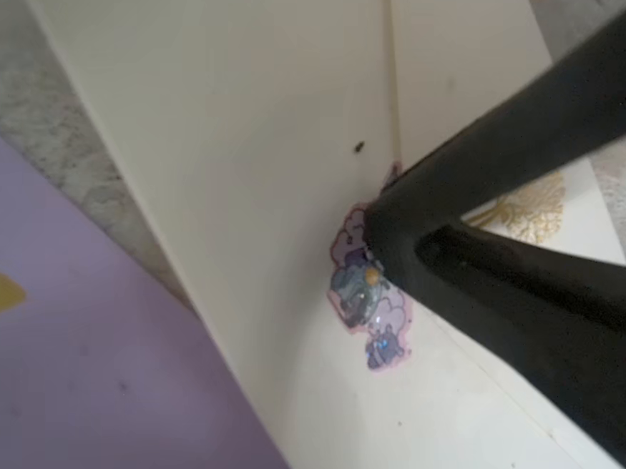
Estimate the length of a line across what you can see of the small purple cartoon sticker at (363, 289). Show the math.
Actual size: about 3.0 cm
Edge pixels: (337, 233), (399, 363)
Size in pixels = sqrt((399 - 337)^2 + (363 - 233)^2) = 144 px
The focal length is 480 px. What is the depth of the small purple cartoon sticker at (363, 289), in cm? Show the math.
Depth = focal length * actual size / size in pixels = 480 * 3.0 / 144 = 10.0 cm
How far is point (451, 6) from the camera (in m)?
0.11
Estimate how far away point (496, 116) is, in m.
0.06
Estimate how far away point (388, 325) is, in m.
0.10
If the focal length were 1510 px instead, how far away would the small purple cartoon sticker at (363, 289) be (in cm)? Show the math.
Depth = focal length * actual size / size in pixels = 1510 * 3.0 / 144 = 31.5 cm
